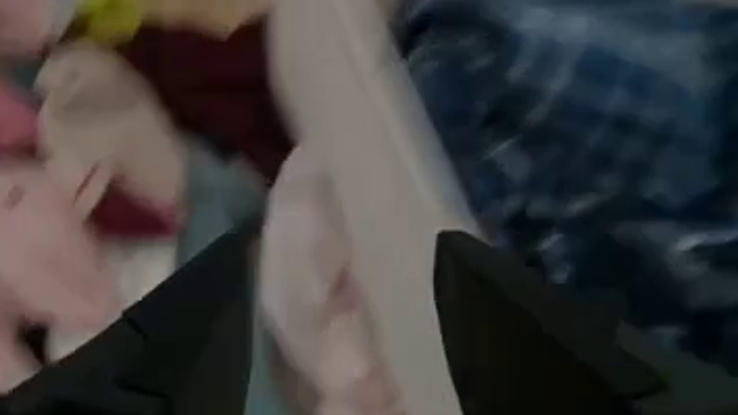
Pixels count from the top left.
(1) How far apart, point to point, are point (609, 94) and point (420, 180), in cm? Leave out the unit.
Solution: 14.2
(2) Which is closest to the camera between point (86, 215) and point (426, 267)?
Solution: point (426, 267)
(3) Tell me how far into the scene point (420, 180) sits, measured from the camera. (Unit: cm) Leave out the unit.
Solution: 22.5
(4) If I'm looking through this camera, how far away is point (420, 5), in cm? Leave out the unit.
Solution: 37.6
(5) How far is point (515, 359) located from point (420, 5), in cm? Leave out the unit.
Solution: 32.1
